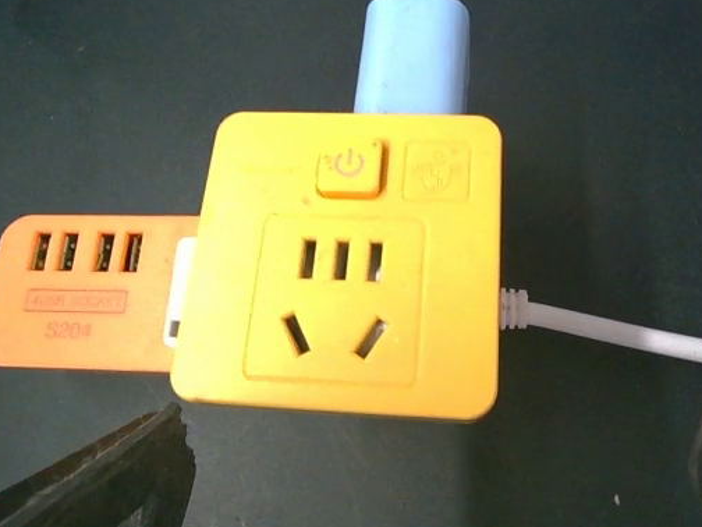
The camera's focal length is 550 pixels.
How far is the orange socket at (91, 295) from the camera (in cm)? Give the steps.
Actual span: about 4.9 cm
Opposite edges: (90, 369), (93, 216)
Span in the image = sqrt((93 - 90)^2 + (369 - 216)^2) = 153 px
Depth = focal length * actual span / span in the image = 550 * 4.9 / 153 = 17.6 cm
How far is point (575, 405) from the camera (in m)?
0.176
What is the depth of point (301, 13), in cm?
22.8
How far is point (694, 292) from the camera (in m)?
0.183
